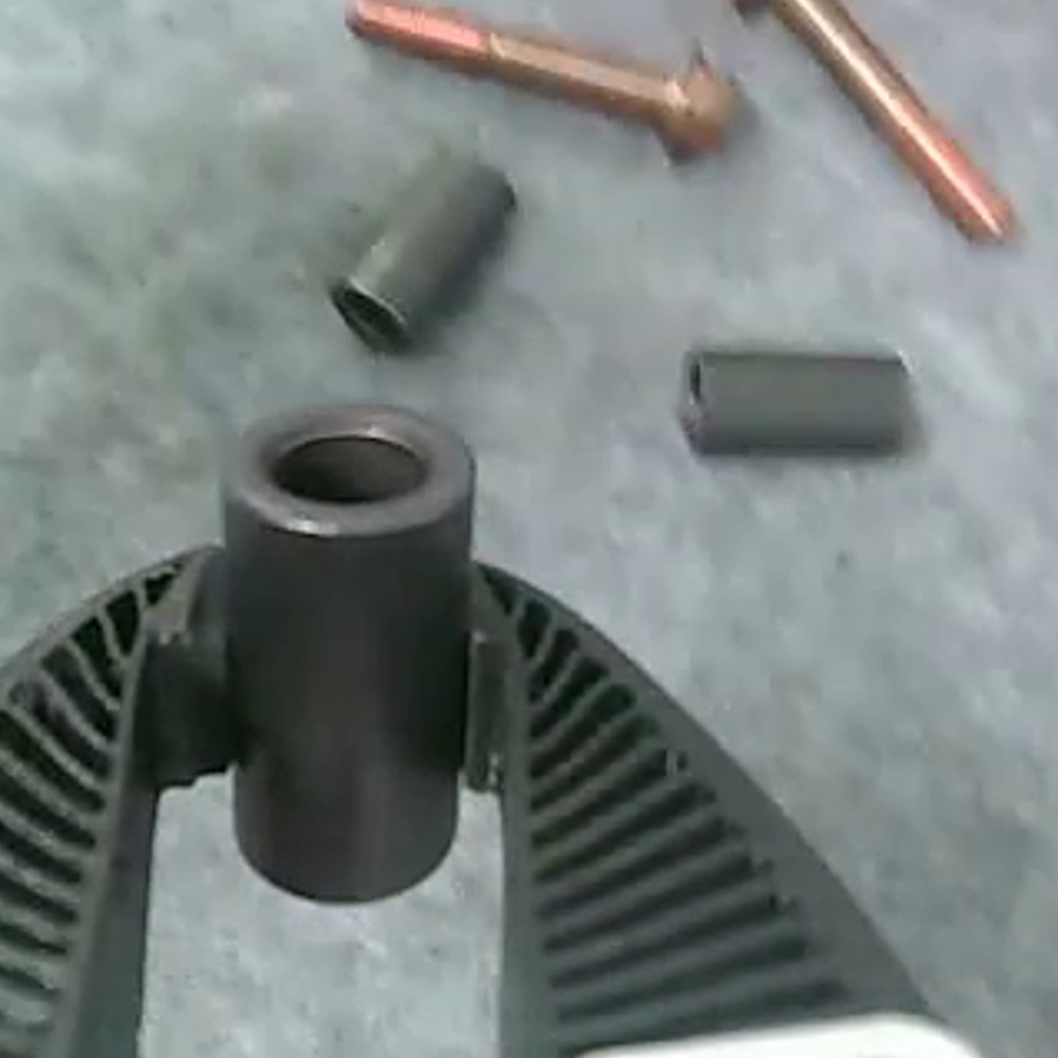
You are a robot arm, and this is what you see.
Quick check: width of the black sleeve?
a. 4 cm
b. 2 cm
b
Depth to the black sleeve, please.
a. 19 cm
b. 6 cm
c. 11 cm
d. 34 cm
c
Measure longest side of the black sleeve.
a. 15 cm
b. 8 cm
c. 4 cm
c
